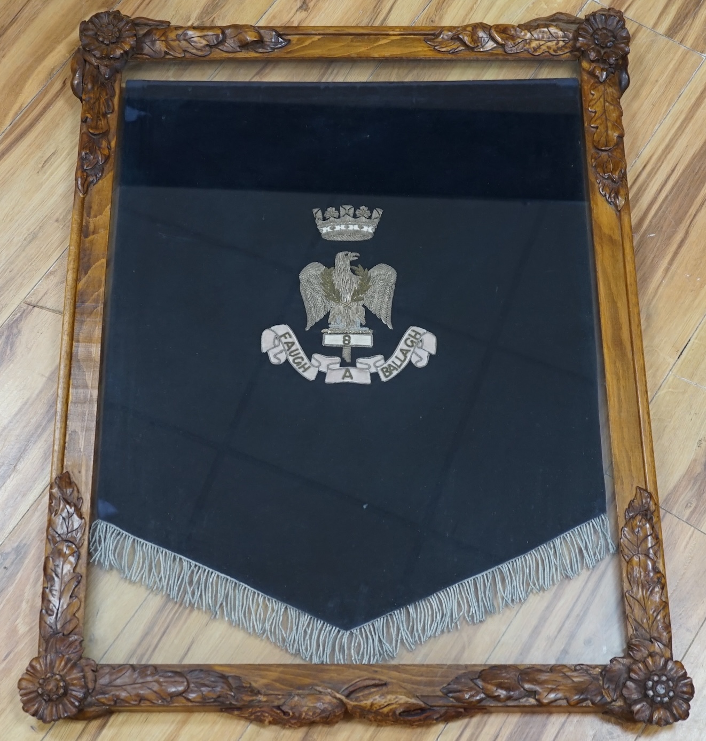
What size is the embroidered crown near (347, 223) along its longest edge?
0.3 feet.

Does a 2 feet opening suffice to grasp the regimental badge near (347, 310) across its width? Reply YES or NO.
YES.

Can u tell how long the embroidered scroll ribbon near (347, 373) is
0.7 feet.

